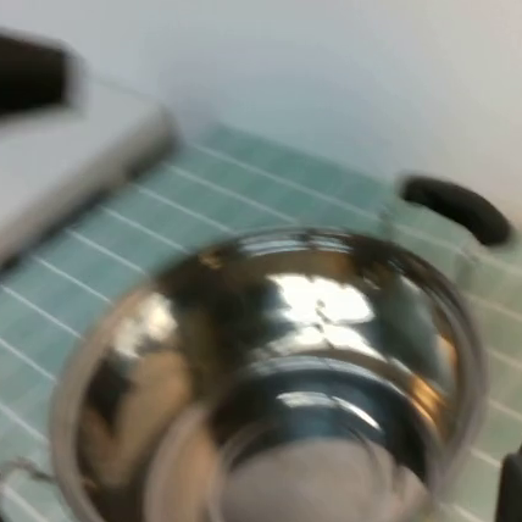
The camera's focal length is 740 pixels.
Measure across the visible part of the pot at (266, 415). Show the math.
True span ~ 24.3 cm
Opposite edges: (53, 406), (483, 406)
Apparent span = 483 - 53 = 430 px
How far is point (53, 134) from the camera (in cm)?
80.6
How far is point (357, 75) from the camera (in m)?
0.636
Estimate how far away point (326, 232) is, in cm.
48.5
